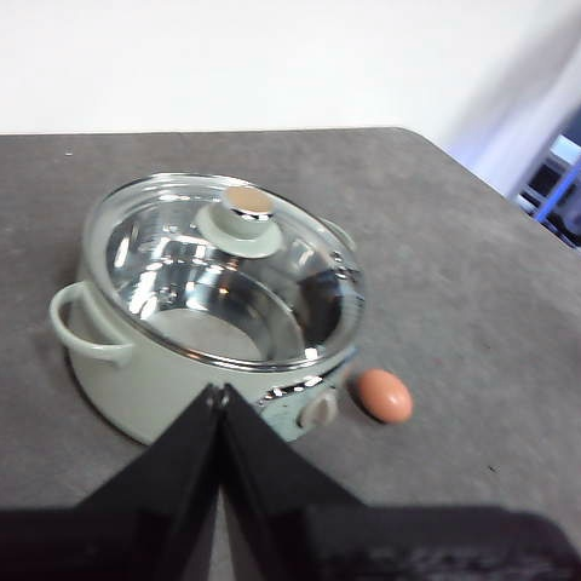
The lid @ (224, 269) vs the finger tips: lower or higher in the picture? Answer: higher
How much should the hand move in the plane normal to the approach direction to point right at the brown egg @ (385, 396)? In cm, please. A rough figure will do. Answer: right by 16, down by 21
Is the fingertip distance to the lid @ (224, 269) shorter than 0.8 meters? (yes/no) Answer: yes
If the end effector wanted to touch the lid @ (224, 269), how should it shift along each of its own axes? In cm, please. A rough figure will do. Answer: right by 1, down by 10, forward by 40
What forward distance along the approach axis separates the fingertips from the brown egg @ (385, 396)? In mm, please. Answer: 342
